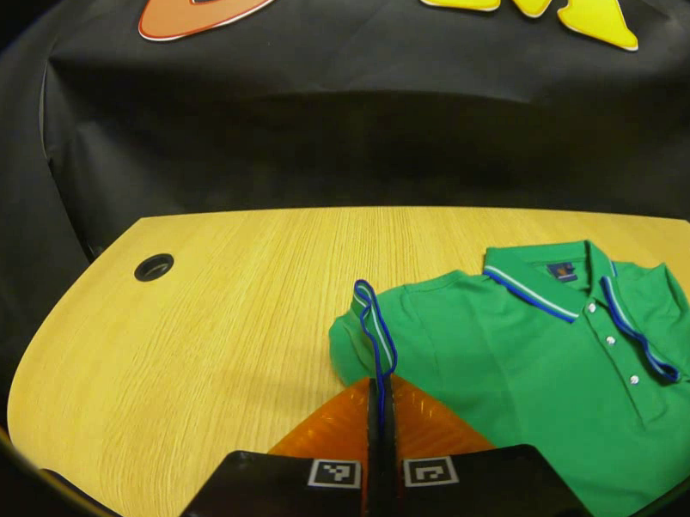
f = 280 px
Input: Tell me how far into the scene the green polo shirt at pixel <515, 363> sits, measured from the camera. No need to be exact.
Output: ~15 cm
Input: Estimate how far from the lens the wooden table at pixel <214, 337> is. No need to be exact.
Output: ~21 cm
Input: what is distance between point <501, 428> and the wooden table at pixel <214, 337>
No need to be exact.
Output: ~23 cm
Input: Find the depth of point <551, 301>. No need to be exact.
Output: ~18 cm
Input: what depth is point <180, 380> at
No need to be exact.
Output: ~18 cm
Input: Compute the depth difference, point <305, 358> minus point <501, 428>. No need to be exact.
Output: ~7 cm
Input: I'd like to know which is nearer the camera: point <559, 341> or point <569, 421>.
Output: point <569, 421>
Input: Compute the norm of the vector from point <559, 341> to the green polo shirt at pixel <515, 363>. No need to be exact.
Output: ~5 cm
